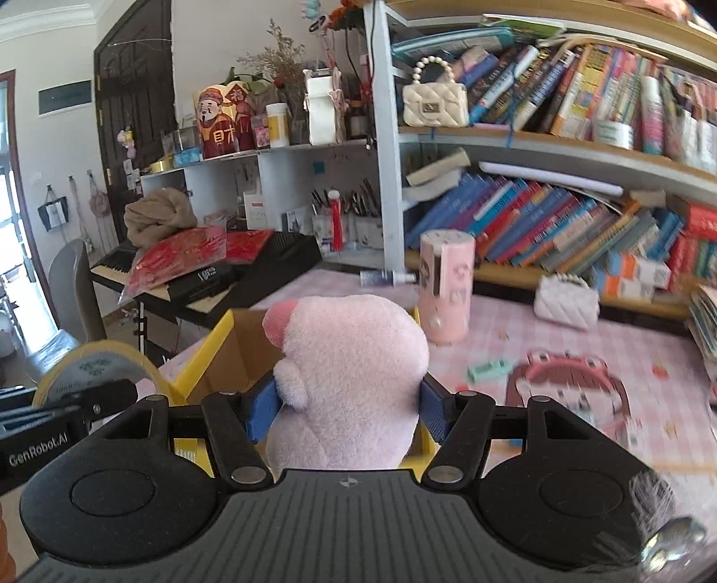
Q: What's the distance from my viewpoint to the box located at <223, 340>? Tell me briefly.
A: The box located at <223, 340> sits 38.3cm from the camera.
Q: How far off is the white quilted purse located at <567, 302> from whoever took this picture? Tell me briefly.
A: The range from the camera to the white quilted purse located at <567, 302> is 48.3cm.
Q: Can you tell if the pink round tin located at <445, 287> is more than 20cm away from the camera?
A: Yes.
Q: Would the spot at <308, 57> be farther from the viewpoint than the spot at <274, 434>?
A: Yes.
